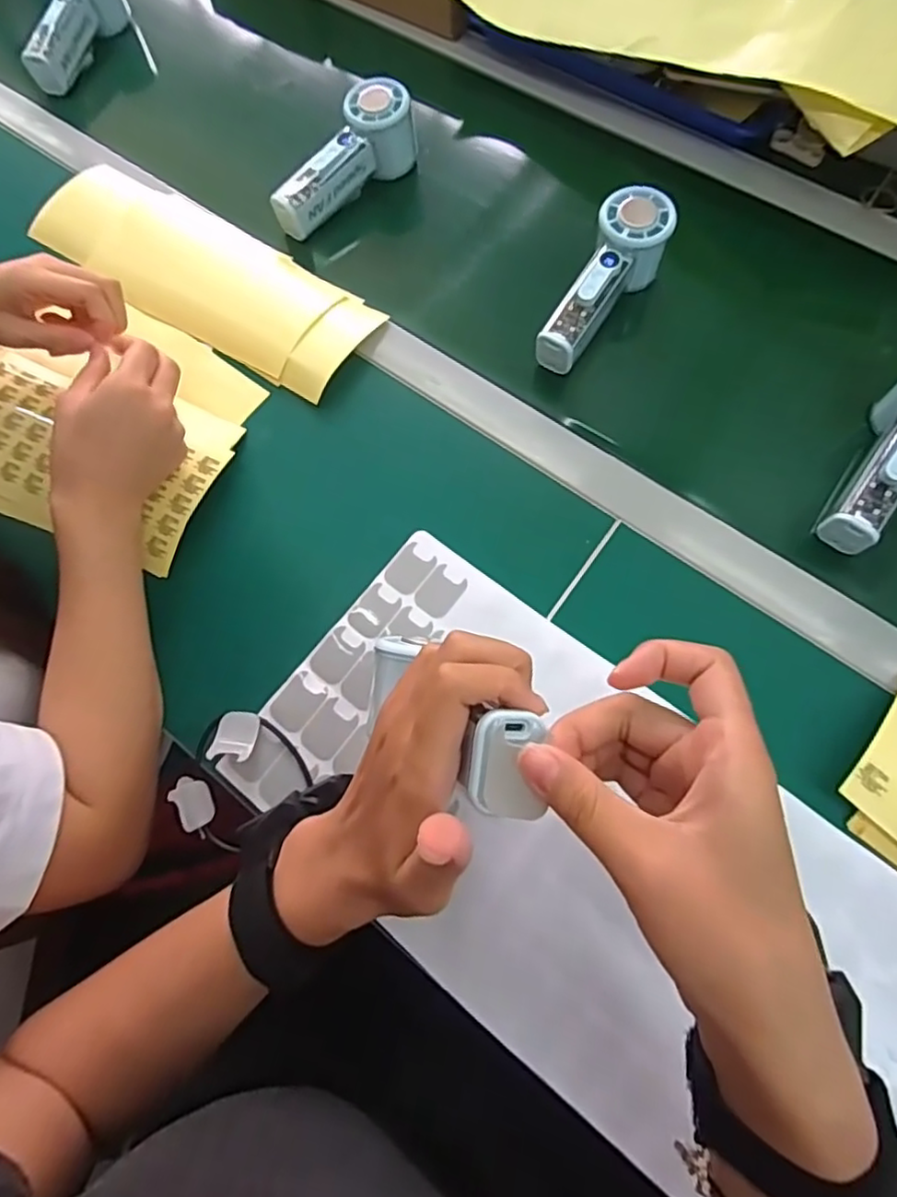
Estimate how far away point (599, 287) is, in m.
0.476
